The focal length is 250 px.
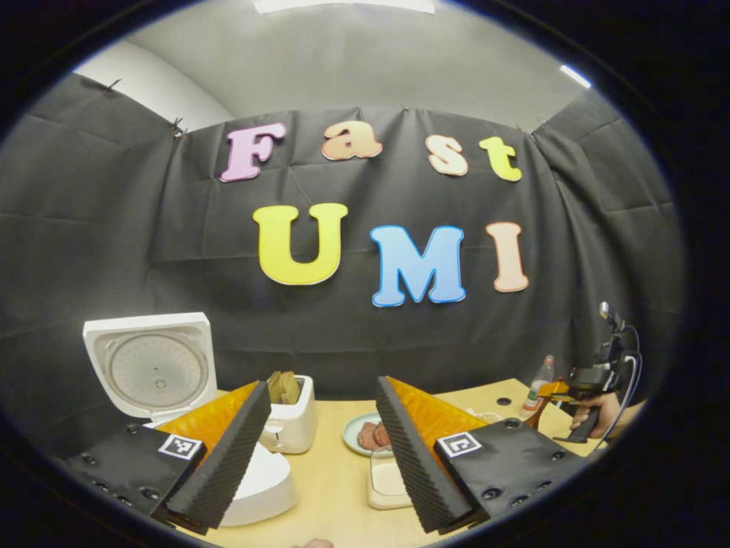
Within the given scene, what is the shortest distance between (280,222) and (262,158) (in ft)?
1.246

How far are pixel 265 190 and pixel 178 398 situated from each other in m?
0.893

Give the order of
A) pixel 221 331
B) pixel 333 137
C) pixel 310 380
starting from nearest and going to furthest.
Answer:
pixel 310 380, pixel 221 331, pixel 333 137

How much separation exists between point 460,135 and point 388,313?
3.242 ft

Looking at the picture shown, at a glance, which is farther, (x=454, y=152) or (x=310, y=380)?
(x=454, y=152)

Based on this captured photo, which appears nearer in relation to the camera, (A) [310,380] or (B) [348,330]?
(A) [310,380]

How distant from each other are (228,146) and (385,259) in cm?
96.9

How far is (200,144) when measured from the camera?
34.68 inches

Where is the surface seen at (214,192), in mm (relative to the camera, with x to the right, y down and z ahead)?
(-650, -423, 865)

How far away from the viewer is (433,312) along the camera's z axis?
0.880 metres

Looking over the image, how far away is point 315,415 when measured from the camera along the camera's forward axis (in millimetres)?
613

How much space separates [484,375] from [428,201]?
83.8 centimetres

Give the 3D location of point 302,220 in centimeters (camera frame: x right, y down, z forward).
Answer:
(-23.5, -23.5, 88.3)

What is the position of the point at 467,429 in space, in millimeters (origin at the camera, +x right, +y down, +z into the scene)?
(52, 79, 83)

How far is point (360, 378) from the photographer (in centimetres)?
85.9

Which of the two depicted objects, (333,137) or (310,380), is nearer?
(310,380)

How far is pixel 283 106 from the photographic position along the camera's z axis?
6.524ft

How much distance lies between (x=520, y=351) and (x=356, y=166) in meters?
1.110

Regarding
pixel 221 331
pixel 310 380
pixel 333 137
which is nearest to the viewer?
pixel 310 380

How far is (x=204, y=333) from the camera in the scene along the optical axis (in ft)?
1.300

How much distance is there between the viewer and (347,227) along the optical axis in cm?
88.5

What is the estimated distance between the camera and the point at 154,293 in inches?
30.91

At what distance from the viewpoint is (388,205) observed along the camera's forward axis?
2.947 feet
